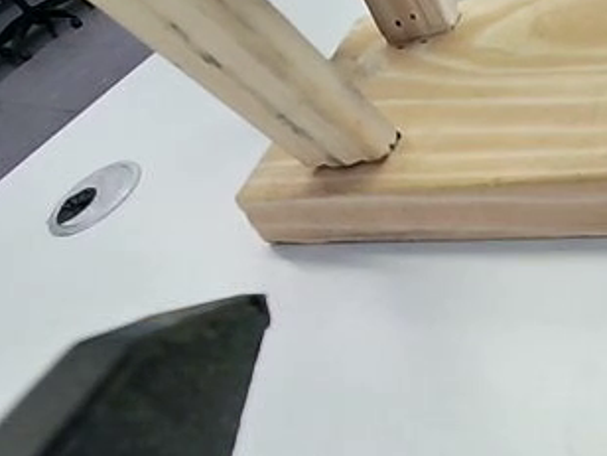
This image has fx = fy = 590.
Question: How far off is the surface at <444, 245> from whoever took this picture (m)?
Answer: 0.227m

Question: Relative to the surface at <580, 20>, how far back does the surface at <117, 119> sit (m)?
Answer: 0.230m

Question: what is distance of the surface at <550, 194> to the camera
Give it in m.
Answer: 0.186m

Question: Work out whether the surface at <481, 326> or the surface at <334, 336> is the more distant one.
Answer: the surface at <334, 336>

